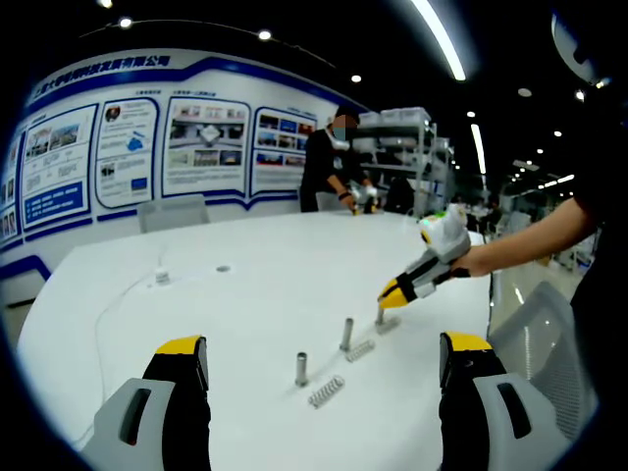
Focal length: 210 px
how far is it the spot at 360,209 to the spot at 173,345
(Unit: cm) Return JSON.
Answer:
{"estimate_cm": 157.4}
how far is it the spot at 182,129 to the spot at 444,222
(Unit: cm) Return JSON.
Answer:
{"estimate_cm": 225.6}
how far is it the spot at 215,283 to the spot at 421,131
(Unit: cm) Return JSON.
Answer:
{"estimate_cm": 236.3}
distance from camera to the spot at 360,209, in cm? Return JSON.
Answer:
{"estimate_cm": 157.2}
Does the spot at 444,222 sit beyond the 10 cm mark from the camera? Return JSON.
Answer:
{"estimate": true}
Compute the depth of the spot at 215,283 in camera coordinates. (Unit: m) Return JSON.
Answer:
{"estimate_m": 0.442}
